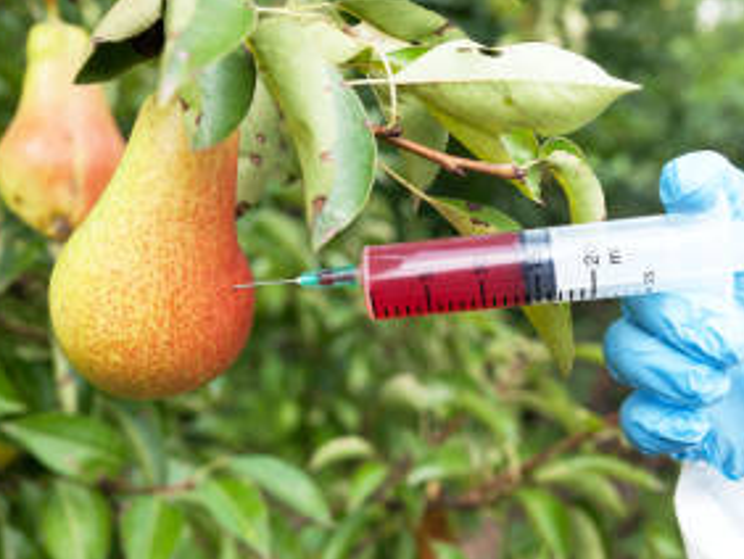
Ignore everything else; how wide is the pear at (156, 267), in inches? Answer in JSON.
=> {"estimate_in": 2.3}
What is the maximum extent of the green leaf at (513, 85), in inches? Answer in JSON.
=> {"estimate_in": 2.4}
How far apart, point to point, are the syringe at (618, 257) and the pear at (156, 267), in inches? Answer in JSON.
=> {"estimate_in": 5.7}
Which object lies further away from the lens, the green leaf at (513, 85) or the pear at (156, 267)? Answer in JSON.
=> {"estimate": "pear"}
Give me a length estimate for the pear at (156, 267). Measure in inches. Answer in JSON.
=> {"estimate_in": 3.4}
